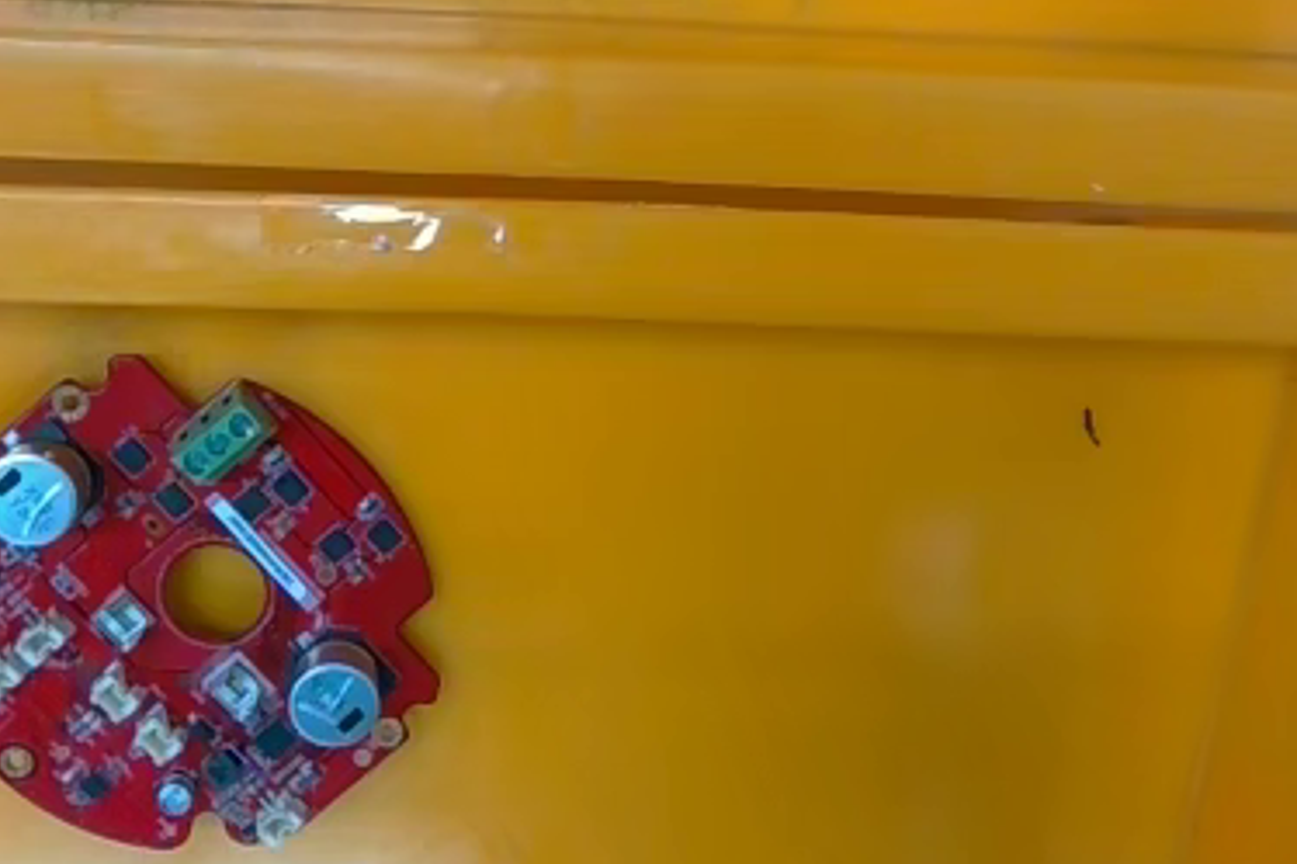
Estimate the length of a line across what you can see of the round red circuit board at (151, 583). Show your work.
Actual size: about 9.1 cm
Opposite edges: (15, 420), (333, 801)
Size in pixels = sqrt((333 - 15)^2 + (801 - 420)^2) = 496 px
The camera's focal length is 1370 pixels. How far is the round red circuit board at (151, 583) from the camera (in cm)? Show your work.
Depth = focal length * actual size / size in pixels = 1370 * 9.1 / 496 = 25.1 cm
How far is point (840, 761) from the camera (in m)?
0.279
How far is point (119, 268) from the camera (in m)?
0.176
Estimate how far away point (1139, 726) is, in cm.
27.8
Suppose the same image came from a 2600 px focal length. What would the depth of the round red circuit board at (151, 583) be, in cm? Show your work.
Depth = focal length * actual size / size in pixels = 2600 * 9.1 / 496 = 47.7 cm
